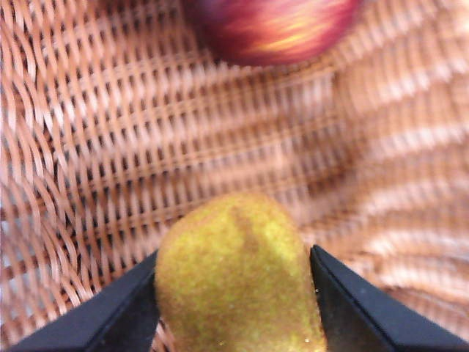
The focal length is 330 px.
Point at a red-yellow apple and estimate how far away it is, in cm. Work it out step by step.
Pixel: (271, 30)
Edge pixels: (196, 33), (344, 33)
Size in the image = 344 − 196 = 148 px
Physical size ≈ 5.5 cm
Distance = focal length × physical size / size in the image = 330 × 5.5 / 148 = 12.3 cm
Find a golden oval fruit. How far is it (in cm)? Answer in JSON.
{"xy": [238, 279], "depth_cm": 9.9}
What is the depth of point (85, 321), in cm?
7.6
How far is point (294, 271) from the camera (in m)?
0.103
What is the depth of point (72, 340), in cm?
7.0
